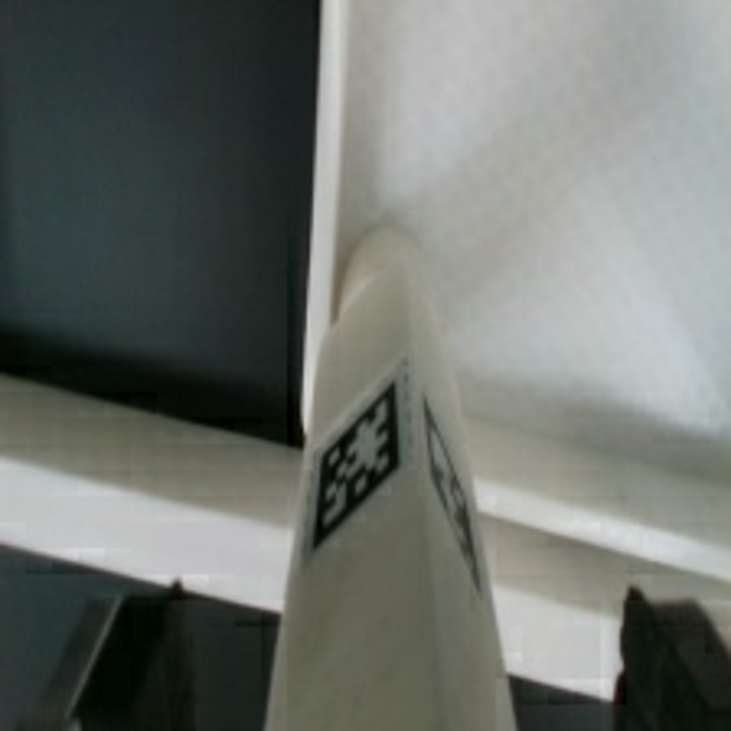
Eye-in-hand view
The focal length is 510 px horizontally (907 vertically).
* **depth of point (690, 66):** 15.9 centimeters
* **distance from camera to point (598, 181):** 16.8 centimeters
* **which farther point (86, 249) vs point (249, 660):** Point (249, 660)
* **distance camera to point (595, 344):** 18.1 centimeters
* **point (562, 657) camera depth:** 18.5 centimeters
